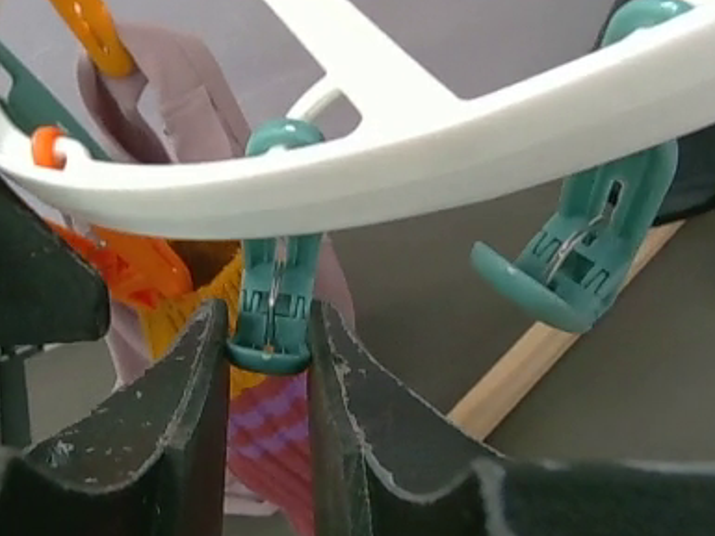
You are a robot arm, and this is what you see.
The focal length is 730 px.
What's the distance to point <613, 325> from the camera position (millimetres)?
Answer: 557 mm
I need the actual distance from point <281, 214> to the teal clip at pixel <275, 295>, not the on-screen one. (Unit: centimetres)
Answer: 2.2 cm
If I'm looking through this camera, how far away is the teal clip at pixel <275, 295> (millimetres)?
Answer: 133 mm
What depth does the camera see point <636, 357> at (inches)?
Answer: 21.2 in
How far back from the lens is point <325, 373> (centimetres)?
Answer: 10.6 cm
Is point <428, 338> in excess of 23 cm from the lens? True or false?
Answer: True
